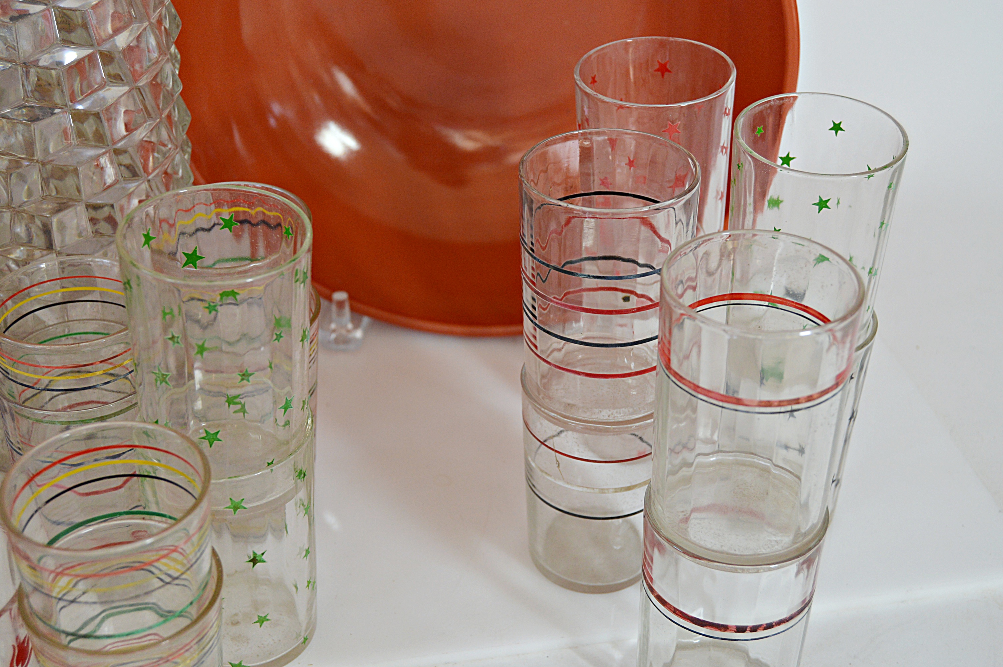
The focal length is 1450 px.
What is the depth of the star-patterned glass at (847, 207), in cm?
64.6
